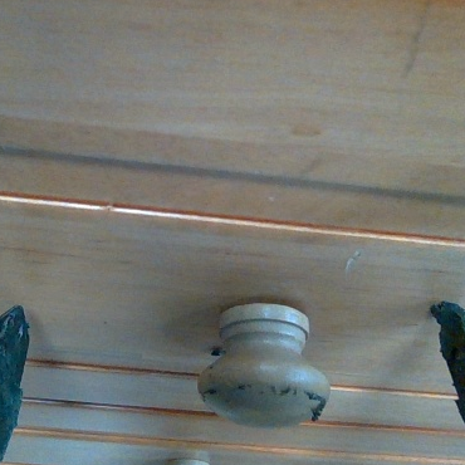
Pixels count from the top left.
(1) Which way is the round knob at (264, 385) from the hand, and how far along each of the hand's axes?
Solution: 0.6 cm to the right; 0.1 cm down; 1.6 cm back.
